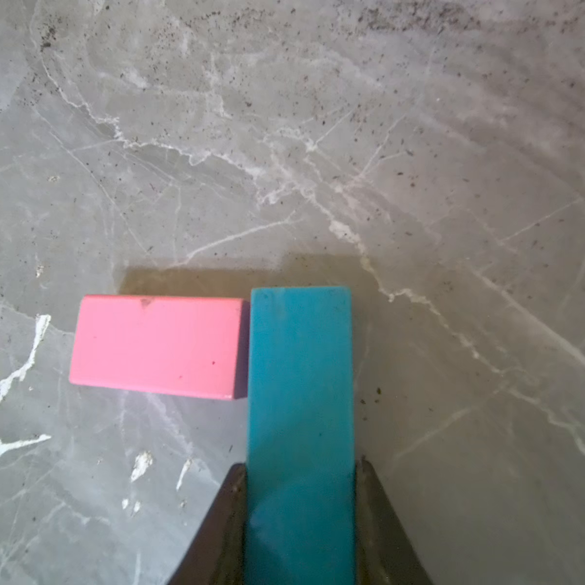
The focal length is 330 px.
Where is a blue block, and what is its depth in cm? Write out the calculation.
Pixel: (302, 452)
Opposite edges: (248, 436), (353, 436)
Size in pixels = 353 - 248 = 105 px
Actual size ≈ 2.7 cm
Depth = focal length · actual size / size in pixels = 330 · 2.7 / 105 = 8.5 cm
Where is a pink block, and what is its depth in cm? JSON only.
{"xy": [152, 344], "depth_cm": 10.1}
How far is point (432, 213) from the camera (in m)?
0.104
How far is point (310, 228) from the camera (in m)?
0.113
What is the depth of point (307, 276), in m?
0.110
